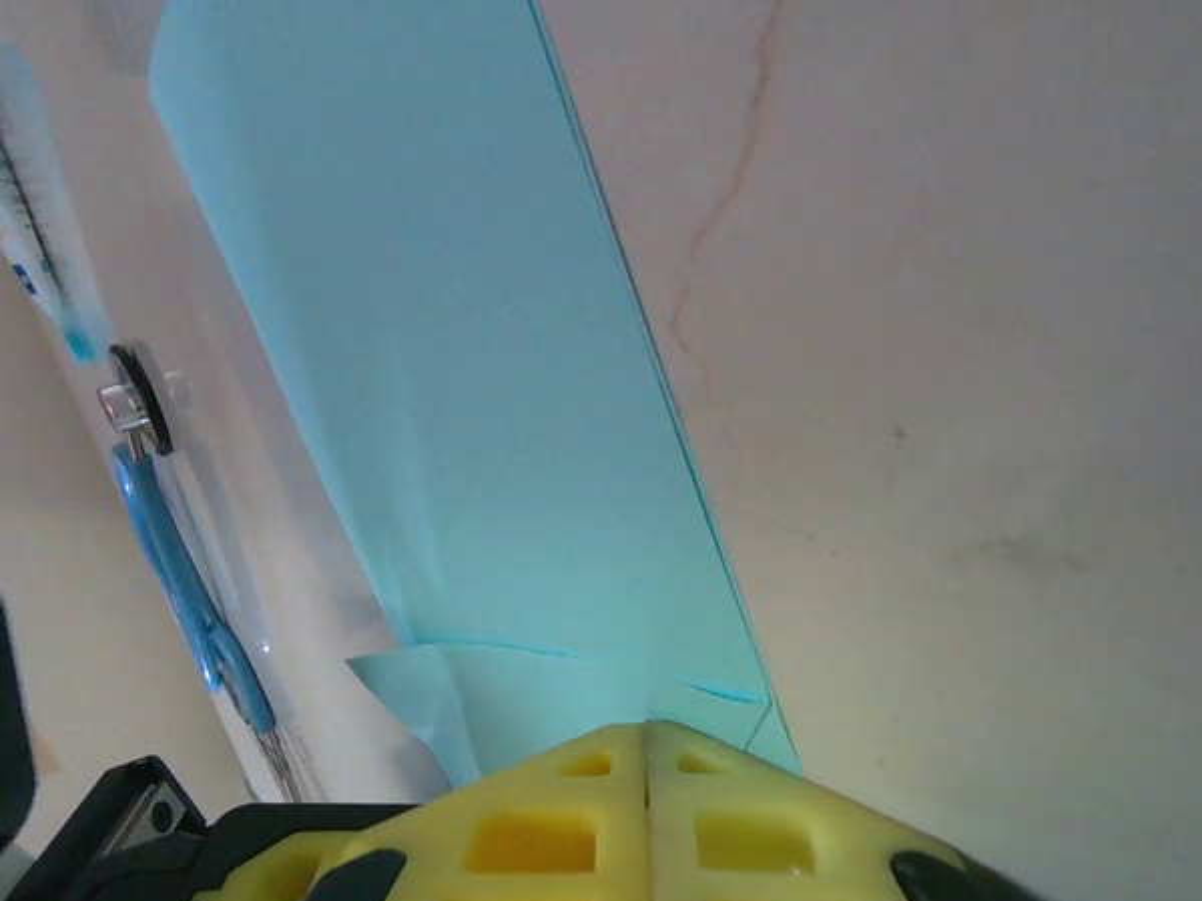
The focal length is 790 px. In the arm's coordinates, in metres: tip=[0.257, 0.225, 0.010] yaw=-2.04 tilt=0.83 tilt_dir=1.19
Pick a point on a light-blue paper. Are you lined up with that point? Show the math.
Light-blue paper: at (386, 159)
Where the gripper would land, going straight down: (660, 755)
Gap right in the picture ~ -0.044 m
Gap up in the picture ~ 0.063 m
Picture right, in the arm's axes = (cos(yaw), sin(yaw)) = (cos(-2.04), sin(-2.04)) = (-0.452, -0.892)
Picture up, in the arm's axes = (-sin(yaw), cos(yaw)) = (0.892, -0.452)
Move = gap right * picture right + gap up * picture up = -0.044 * (-0.452, -0.892) + 0.063 * (0.892, -0.452) = (0.076, 0.011) m
Target = tip + move = (0.257, 0.225) + (0.076, 0.011) = (0.333, 0.236) m
Distance to move = sqrt(0.076**2 + 0.011**2) = 0.077 m
Lined up (within 0.02 m)? 0.077 >= 0.02, so no
